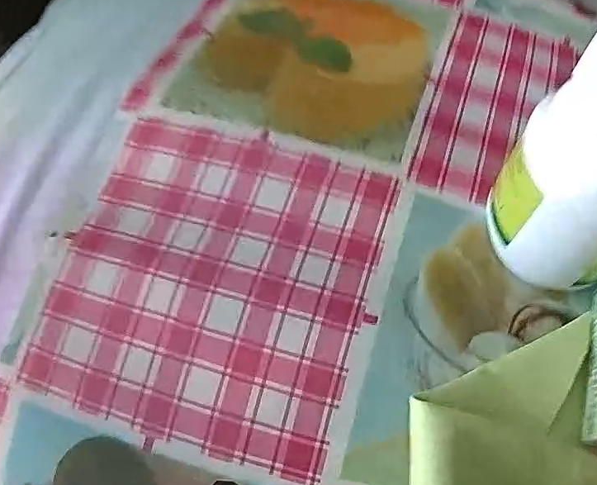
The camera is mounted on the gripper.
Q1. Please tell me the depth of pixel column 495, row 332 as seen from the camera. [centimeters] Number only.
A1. 17.6

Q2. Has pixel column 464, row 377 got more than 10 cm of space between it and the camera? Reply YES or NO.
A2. YES.

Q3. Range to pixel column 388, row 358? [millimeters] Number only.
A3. 173

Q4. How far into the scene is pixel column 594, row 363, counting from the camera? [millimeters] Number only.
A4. 157

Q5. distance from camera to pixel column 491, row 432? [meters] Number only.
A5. 0.140

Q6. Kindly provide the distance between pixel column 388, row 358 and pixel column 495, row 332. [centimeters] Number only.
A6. 4.2

